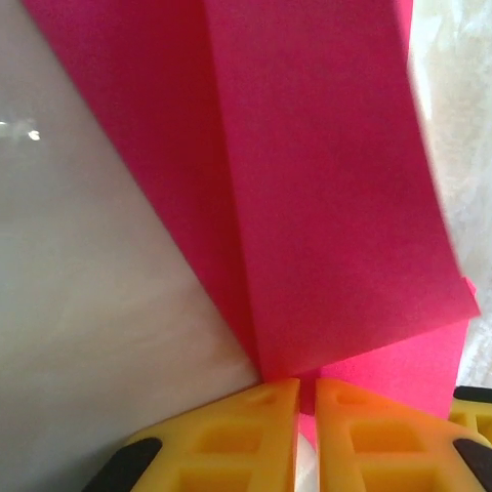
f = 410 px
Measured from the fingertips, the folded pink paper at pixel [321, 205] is 46 millimetres away.
